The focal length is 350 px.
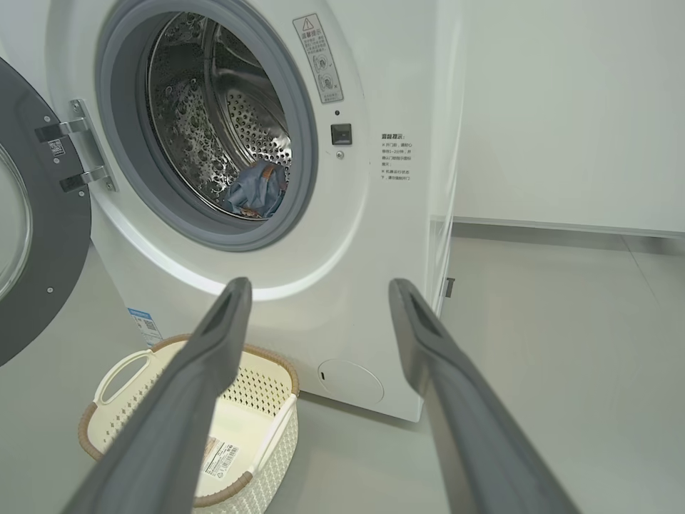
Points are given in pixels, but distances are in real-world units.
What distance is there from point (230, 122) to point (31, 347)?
2.561 ft

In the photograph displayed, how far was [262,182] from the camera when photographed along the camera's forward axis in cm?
60.7

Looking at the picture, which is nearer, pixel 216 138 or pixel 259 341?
pixel 259 341

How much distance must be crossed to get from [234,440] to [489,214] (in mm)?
973

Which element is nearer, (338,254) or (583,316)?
(338,254)

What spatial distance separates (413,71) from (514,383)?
0.60m

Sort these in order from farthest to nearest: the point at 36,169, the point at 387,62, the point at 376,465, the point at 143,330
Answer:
the point at 143,330
the point at 376,465
the point at 36,169
the point at 387,62

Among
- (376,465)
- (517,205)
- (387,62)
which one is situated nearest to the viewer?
(387,62)

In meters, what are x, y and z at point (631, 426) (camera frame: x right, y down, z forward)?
(0.480, 0.282, 0.593)

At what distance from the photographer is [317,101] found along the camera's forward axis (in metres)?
0.39

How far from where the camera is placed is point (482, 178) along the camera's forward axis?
110.6cm

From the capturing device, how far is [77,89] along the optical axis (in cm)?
46.1

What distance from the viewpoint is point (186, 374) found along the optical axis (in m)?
0.07

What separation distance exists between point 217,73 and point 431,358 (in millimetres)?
925

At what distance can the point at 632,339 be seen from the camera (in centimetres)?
77.8

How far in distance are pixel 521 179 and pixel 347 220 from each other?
83.8cm

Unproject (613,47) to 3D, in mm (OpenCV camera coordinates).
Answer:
(626, -485, 887)

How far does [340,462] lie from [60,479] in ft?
1.59

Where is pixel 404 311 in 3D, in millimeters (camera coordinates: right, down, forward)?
(18, 16, 104)

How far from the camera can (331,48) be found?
14.08 inches

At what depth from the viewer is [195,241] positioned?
54.5 centimetres

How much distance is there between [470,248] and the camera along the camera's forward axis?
1195 millimetres

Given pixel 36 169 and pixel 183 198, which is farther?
pixel 183 198
